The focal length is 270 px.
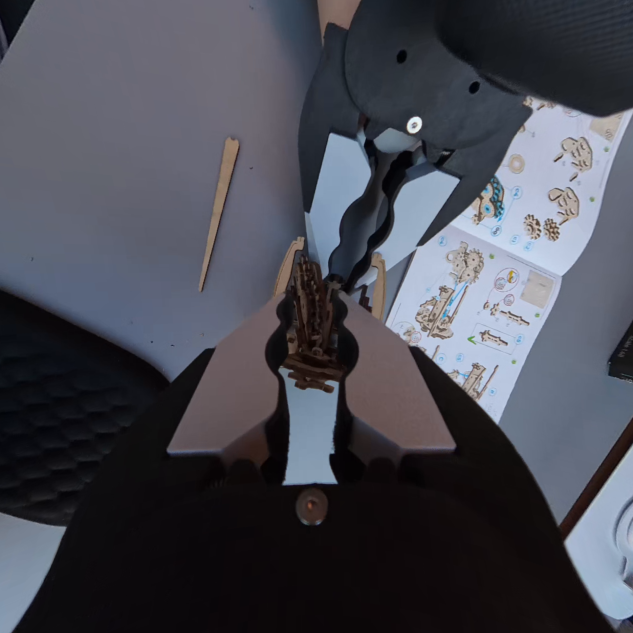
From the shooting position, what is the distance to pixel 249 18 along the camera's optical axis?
17.5 centimetres

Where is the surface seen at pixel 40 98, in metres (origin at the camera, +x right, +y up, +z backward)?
(-0.165, 0.130, -0.163)

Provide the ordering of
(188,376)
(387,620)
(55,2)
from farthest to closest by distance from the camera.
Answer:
(55,2)
(188,376)
(387,620)

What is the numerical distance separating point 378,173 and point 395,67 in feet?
0.34

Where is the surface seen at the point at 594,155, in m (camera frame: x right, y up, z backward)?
(0.234, 0.135, -0.228)

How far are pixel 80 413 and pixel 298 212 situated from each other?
19.7cm

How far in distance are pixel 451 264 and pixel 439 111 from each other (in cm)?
13.3

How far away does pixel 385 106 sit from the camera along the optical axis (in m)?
0.11

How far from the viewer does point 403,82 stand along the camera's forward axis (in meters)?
0.10

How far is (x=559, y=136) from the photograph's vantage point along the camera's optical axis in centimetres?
22.1

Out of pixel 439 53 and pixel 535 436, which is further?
pixel 535 436

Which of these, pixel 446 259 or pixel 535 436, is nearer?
pixel 446 259

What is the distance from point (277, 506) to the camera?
50mm

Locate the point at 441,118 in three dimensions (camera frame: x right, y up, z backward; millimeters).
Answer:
(52, 82, -112)

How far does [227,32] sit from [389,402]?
0.24 metres

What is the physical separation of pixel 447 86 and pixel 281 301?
0.348 feet

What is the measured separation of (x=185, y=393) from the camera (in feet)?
0.26

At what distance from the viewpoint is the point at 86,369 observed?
0.17m

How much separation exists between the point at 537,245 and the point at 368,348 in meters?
0.23

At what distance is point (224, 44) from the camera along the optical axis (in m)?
0.17

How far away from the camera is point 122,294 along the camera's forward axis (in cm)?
18.6

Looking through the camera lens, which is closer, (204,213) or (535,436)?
(204,213)

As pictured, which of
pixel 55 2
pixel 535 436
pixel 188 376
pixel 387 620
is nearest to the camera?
pixel 387 620
